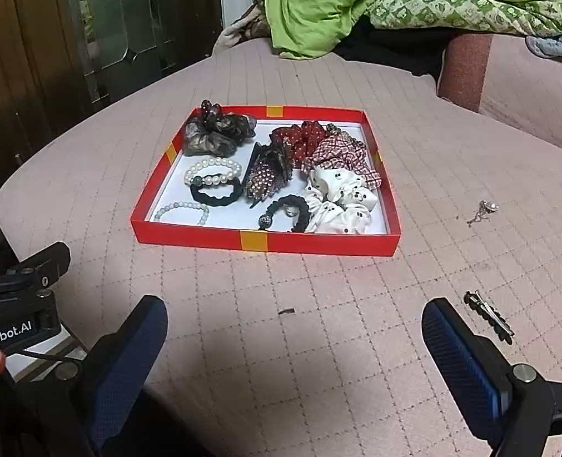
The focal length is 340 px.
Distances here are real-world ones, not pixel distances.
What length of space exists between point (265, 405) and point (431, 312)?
170 mm

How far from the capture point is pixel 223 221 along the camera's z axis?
1.158 ft

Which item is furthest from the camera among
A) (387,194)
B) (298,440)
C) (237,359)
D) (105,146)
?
(105,146)

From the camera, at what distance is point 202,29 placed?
3.489 feet

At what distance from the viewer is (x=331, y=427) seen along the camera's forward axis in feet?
0.696

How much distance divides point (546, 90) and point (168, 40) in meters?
1.108

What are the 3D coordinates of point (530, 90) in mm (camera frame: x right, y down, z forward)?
(500, -269, 511)

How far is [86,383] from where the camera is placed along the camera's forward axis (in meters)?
0.068

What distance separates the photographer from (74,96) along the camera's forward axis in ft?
2.657

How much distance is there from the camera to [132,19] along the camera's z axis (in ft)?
2.762

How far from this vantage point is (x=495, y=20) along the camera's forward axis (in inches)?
19.52

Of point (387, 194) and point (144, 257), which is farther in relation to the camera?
point (387, 194)

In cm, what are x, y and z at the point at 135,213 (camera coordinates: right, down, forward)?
(-14.8, -1.3, 32.6)

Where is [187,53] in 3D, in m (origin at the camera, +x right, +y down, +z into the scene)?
(-0.340, -0.617, 1.073)

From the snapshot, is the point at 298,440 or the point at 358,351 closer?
the point at 298,440

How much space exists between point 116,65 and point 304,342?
3.304 feet

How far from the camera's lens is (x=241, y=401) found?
0.749 ft

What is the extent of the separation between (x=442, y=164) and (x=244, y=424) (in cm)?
41.0

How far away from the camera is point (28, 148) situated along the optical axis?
29.45 inches

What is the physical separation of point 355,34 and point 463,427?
31.16 inches

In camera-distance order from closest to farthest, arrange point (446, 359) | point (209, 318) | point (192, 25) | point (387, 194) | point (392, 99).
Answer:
1. point (446, 359)
2. point (209, 318)
3. point (387, 194)
4. point (392, 99)
5. point (192, 25)

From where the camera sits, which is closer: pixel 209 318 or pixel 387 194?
pixel 209 318

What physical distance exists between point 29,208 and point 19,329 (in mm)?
401
